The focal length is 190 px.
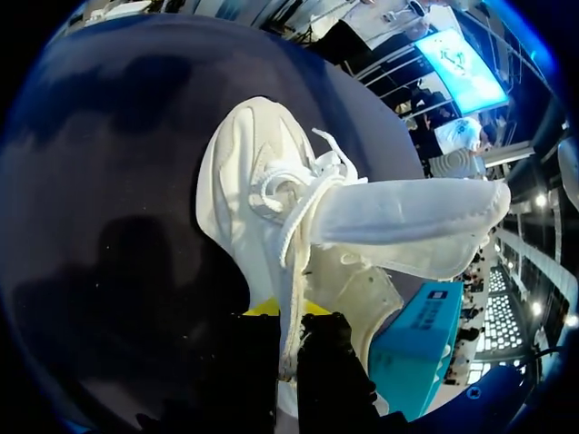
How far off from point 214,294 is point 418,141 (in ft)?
13.094

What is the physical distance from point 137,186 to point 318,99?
1.017 feet

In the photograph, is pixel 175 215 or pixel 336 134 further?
pixel 336 134

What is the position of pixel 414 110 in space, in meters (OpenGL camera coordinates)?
(2.300, 1.977, -2.568)

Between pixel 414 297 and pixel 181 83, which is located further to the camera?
pixel 414 297

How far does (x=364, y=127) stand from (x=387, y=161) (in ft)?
0.339

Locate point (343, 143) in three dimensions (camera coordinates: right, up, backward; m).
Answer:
(0.093, 0.129, -0.308)

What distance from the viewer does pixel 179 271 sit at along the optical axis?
137mm

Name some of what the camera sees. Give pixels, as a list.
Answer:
- shoe (263, 198)

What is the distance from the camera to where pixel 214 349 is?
137 millimetres

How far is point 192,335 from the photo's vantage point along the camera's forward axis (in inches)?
5.08

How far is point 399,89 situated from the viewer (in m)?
2.203

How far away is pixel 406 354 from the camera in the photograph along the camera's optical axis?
20.6cm

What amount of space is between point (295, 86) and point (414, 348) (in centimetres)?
47.9

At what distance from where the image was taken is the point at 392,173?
419 millimetres

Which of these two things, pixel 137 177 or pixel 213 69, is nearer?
pixel 137 177

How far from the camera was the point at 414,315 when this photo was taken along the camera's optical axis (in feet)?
1.039

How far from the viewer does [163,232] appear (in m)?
0.135
